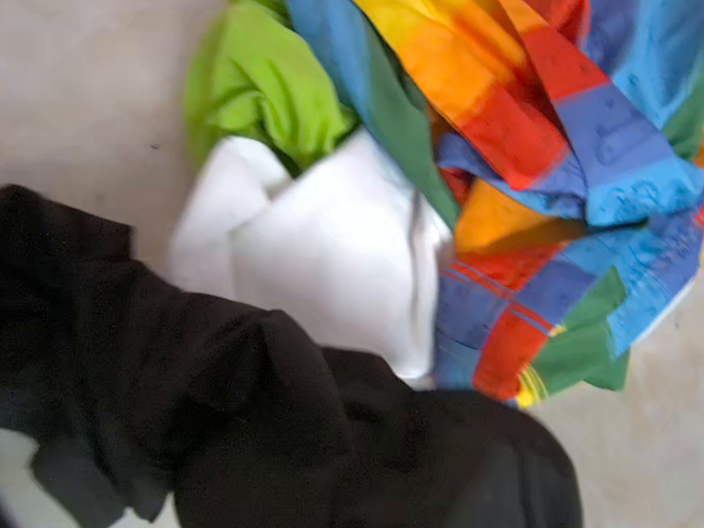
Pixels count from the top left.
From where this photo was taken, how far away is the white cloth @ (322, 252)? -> 24.9 cm
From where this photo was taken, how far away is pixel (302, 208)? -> 24.8 cm
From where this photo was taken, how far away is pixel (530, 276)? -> 24.4 cm
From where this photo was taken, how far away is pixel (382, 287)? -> 26.0 cm
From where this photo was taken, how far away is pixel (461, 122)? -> 28.1 cm
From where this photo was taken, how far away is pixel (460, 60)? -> 29.9 cm
